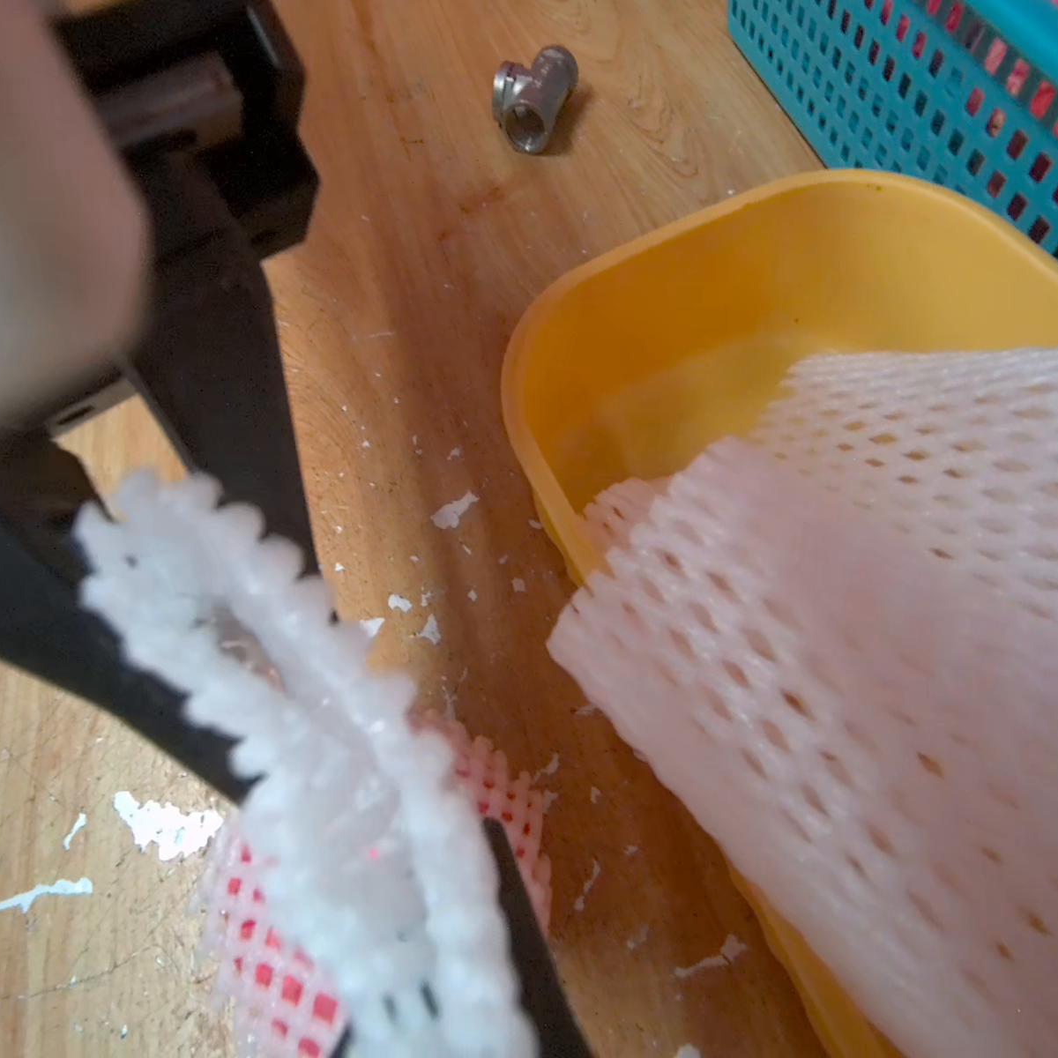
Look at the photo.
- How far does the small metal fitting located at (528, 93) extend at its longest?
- Approx. 61 mm
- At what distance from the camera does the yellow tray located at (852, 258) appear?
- Approx. 226 mm
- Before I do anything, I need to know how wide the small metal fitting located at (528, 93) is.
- Approx. 43 mm
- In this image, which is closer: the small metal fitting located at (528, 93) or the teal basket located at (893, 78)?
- The teal basket
